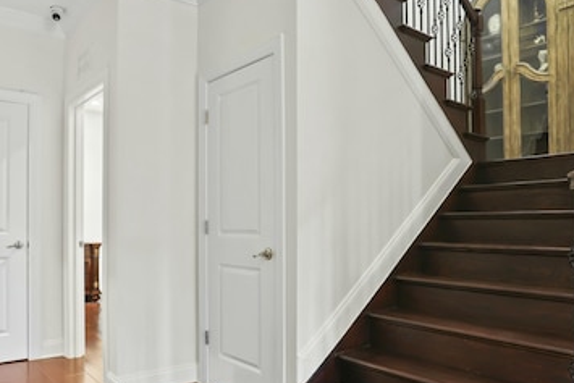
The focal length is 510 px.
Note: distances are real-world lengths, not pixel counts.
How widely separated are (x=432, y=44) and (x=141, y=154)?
228cm

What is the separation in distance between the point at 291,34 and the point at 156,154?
1176mm

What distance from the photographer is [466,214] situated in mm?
3295

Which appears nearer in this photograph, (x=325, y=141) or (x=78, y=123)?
(x=325, y=141)

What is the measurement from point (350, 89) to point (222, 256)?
4.15 feet

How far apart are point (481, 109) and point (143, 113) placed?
245 centimetres

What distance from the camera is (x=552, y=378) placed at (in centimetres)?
216

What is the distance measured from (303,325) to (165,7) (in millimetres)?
2225

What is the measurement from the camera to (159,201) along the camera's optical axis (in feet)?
10.7

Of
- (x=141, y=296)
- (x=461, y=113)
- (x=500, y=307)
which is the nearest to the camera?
(x=500, y=307)

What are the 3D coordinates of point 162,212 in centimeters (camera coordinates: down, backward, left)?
(14, -328, 81)

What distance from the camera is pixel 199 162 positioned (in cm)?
341

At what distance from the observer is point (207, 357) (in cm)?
327

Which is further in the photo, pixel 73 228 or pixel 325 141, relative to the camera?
pixel 73 228

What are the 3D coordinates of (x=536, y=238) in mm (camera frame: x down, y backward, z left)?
(270, -2960, -1392)

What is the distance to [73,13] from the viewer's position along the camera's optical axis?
3791 millimetres

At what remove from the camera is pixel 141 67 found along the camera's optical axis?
325 centimetres

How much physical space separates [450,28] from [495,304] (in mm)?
2288

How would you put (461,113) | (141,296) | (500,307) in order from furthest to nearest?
(461,113), (141,296), (500,307)

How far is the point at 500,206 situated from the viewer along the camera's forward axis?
11.2ft

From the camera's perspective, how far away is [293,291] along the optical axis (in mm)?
2650

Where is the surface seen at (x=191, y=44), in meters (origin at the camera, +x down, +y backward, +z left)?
(-0.99, -3.48, 0.65)
